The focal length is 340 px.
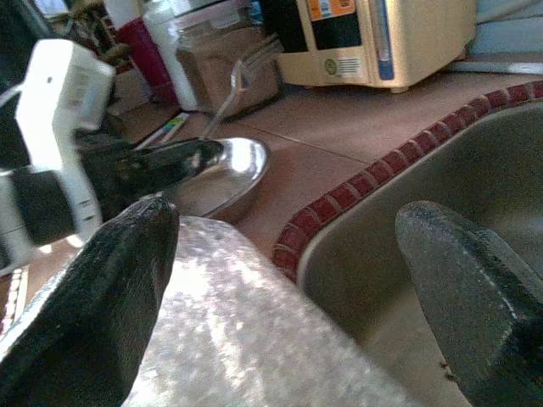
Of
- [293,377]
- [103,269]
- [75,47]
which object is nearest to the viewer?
[103,269]

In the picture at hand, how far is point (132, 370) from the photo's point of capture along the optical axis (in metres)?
0.07

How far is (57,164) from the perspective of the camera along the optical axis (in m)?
0.19

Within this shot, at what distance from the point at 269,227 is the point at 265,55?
1.022 ft

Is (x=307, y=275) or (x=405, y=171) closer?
(x=307, y=275)

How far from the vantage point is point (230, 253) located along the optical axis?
18.2 centimetres

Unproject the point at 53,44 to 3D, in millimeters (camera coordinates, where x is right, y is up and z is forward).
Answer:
(-119, 84, 184)

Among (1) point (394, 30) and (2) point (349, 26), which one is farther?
(2) point (349, 26)

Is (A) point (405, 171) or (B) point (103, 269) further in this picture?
(A) point (405, 171)

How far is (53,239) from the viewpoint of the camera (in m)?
0.20

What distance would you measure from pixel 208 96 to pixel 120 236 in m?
0.44

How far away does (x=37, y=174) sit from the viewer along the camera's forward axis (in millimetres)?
188

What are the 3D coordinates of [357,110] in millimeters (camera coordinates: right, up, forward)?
(99, 99, 384)

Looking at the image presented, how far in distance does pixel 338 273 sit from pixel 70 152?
0.654 feet

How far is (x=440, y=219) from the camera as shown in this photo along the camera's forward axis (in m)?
0.08

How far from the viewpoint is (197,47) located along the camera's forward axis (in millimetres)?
437

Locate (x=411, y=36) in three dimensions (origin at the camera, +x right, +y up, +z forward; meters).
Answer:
(0.135, 0.155, 0.322)

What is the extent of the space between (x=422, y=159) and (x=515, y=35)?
0.23 metres

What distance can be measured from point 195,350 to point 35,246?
11.7cm

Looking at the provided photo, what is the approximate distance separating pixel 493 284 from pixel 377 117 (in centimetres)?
31.8

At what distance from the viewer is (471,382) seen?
2.70 inches

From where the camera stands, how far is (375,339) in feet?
1.01

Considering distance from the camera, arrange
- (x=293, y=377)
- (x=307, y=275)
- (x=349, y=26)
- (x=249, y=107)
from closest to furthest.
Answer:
(x=293, y=377), (x=307, y=275), (x=349, y=26), (x=249, y=107)
